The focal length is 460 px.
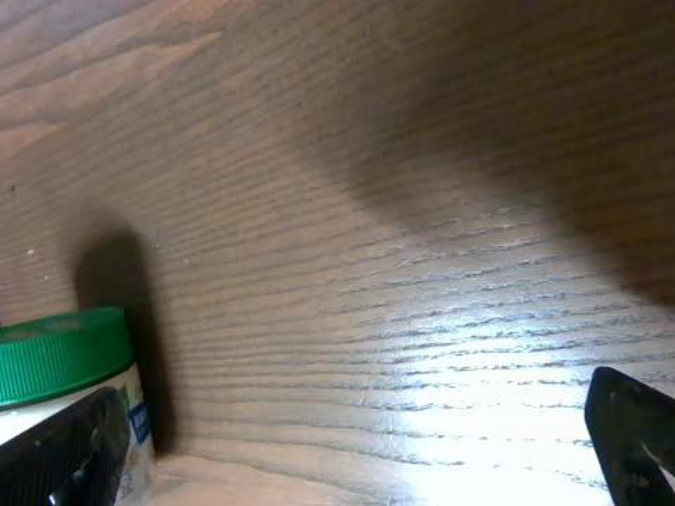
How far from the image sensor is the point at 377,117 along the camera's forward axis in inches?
5.73

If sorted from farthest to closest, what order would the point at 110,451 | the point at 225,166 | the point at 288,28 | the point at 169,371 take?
the point at 169,371 > the point at 225,166 > the point at 288,28 > the point at 110,451

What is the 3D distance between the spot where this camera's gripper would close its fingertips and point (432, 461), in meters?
0.08

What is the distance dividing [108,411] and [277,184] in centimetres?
9.8

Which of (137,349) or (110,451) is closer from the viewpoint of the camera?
(110,451)

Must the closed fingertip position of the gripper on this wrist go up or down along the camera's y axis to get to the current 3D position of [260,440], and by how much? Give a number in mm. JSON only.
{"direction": "down", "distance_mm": 44}

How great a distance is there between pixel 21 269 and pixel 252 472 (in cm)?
17.5

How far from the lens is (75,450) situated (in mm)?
80

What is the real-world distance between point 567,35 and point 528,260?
6.1cm

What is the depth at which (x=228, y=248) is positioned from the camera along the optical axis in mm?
183

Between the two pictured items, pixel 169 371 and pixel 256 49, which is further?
pixel 169 371

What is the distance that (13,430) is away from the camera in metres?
0.17

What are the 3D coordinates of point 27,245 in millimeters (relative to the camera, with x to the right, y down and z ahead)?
(-170, -4, 250)

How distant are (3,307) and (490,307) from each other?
0.918 ft

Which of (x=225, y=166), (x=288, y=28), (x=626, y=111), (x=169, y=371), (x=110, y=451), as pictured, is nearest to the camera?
(x=110, y=451)

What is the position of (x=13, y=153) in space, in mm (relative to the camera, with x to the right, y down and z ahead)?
(-172, -53, 242)

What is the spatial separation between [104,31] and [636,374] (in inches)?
9.27

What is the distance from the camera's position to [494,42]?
0.414ft

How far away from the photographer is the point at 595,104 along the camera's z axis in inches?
4.62

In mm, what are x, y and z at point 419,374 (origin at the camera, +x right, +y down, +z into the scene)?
(28, 41, 153)

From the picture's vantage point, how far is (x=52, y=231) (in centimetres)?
23.7

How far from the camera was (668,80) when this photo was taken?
0.358ft

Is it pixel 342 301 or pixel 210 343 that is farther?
pixel 210 343

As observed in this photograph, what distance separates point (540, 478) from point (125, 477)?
16.1 cm

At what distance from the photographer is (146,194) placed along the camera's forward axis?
7.88 inches

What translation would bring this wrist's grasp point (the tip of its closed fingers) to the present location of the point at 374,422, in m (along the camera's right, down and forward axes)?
(0.012, 0.027, 0.069)

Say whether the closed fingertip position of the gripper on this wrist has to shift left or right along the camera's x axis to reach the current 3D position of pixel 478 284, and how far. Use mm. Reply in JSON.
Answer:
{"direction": "right", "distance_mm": 42}
